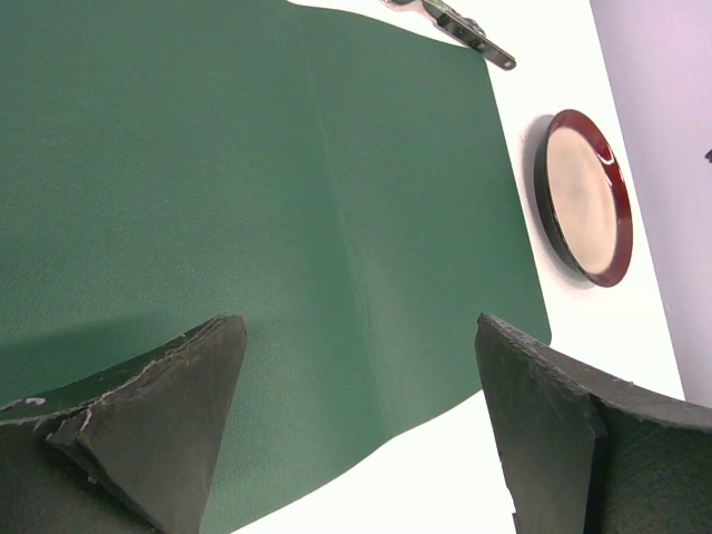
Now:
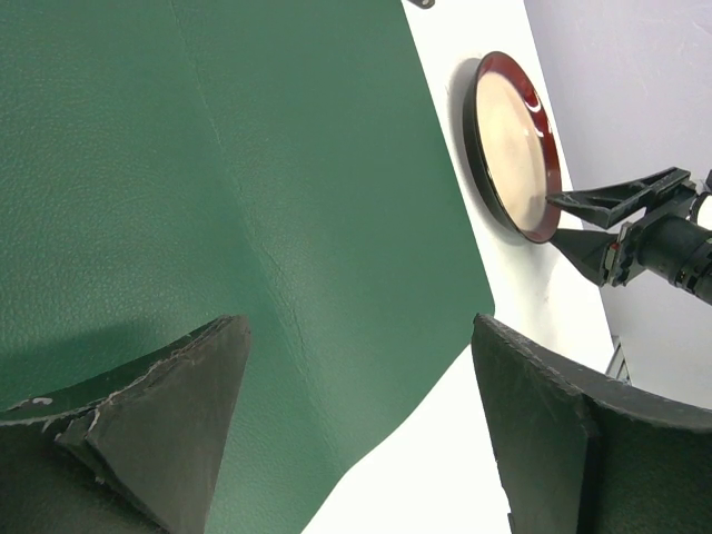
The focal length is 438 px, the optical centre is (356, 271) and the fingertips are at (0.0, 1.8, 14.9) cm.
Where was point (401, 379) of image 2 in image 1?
[449, 376]
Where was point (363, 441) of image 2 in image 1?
[409, 417]
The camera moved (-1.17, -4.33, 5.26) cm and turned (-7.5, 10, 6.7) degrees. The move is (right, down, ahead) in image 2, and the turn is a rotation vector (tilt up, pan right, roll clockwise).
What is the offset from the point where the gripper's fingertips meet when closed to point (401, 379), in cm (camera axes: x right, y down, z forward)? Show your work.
Same point in image 1: (449, 376)
Lens distortion: small
With the camera's turn undone = (449, 376) rotated by (7.5, -10, -6.7) degrees = (378, 309)
Shift in y = 309 - 379 = -70 px
Pixels from centre = 309 - 271 = 38 px
Depth = (focal length * move down - pixels from centre * move ahead) / shift = (438 * (-4.33) - 38 * 5.26) / (-70) = (-1896.54 - 199.88) / (-70) = -2096.42 / (-70) = 29.9 cm
Right of the camera = (x - centre x) * depth / focal length = (401 - 356) * 29.9 / 438 = 3.1 cm
Down from the camera = (y - centre y) * depth / focal length = (379 - 271) * 29.9 / 438 = 7.4 cm
Offset = (right, down, depth) - fingertips = (3.1, 7.4, 29.9) - (0.0, 1.8, 14.9) = (3.1, 5.6, 15.0) cm
Between the fingers? no
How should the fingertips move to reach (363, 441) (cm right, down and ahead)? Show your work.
Same point in image 1: (409, 417)
Lens distortion: small
With the camera's turn undone = (409, 417) rotated by (7.5, -10, -6.7) degrees = (345, 352)
Shift in y = 352 - 441 = -89 px
Pixels from centre = 352 - 271 = 81 px
Depth = (focal length * move down - pixels from centre * move ahead) / shift = (438 * (-4.33) - 81 * 5.26) / (-89) = (-1896.54 - 426.06) / (-89) = -2322.6 / (-89) = 26.1 cm
Right of the camera = (x - centre x) * depth / focal length = (363 - 356) * 26.1 / 438 = 0.4 cm
Down from the camera = (y - centre y) * depth / focal length = (441 - 271) * 26.1 / 438 = 10.1 cm
Offset = (right, down, depth) - fingertips = (0.4, 10.1, 26.1) - (0.0, 1.8, 14.9) = (0.4, 8.3, 11.2) cm
Between the fingers? no
